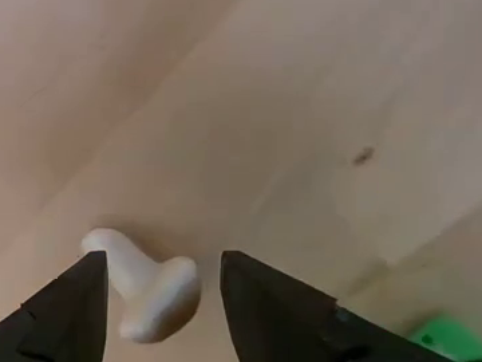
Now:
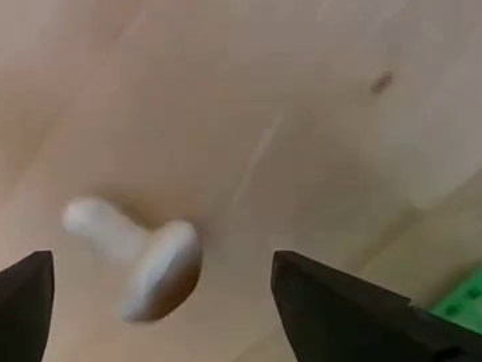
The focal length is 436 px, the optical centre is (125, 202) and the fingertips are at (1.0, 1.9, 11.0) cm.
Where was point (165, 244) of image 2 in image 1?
[172, 277]
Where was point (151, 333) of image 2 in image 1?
[147, 354]
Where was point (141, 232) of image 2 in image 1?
[151, 263]
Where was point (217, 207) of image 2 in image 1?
[215, 247]
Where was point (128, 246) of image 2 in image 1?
[140, 275]
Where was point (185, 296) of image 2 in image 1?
[186, 325]
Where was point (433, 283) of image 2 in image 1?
[395, 327]
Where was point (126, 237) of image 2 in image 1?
[138, 267]
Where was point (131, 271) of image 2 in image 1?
[142, 297]
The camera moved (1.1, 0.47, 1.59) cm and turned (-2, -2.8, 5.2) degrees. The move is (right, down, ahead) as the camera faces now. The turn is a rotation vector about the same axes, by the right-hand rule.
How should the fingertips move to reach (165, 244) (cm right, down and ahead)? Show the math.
Same point in image 1: (172, 277)
Lens distortion: small
With the camera's turn undone = (172, 277) rotated by (2, 2.8, -5.2) degrees = (199, 256)
Parallax in x = 199 − 165 = 34 px
Pixels from centre = 199 − 125 = 74 px
Depth = (focal length × move right − pixels from centre × move ahead) / parallax = (436 × 1.1 − 74 × 1.59) / 34 = (479.6 − 117.66) / 34 = 361.94 / 34 = 10.6 cm
Right of the camera = (x − centre x) × depth / focal length = (165 − 125) × 10.6 / 436 = 1.0 cm
Down from the camera = (y − centre y) × depth / focal length = (244 − 202) × 10.6 / 436 = 1.0 cm
Offset = (right, down, depth) − fingertips = (1.0, 1.0, 10.6) − (1.0, 1.9, 11.0) = (0.0, -0.9, -0.4) cm
Would closing now pinch that exact spot? yes
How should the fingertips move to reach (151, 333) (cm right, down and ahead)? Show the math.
Same point in image 1: (147, 354)
Lens distortion: small
With the camera's turn undone = (147, 354) rotated by (2, 2.8, -5.2) degrees = (181, 334)
Parallax in x = 181 − 151 = 30 px
Pixels from centre = 181 − 125 = 56 px
Depth = (focal length × move right − pixels from centre × move ahead) / parallax = (436 × 1.1 − 56 × 1.59) / 30 = (479.6 − 89.04) / 30 = 390.56 / 30 = 13.0 cm
Right of the camera = (x − centre x) × depth / focal length = (151 − 125) × 13.0 / 436 = 0.8 cm
Down from the camera = (y − centre y) × depth / focal length = (333 − 202) × 13.0 / 436 = 3.9 cm
Offset = (right, down, depth) − fingertips = (0.8, 3.9, 13.0) − (1.0, 1.9, 11.0) = (-0.2, 2.0, 2.0) cm
Would closing now pinch that exact spot? no
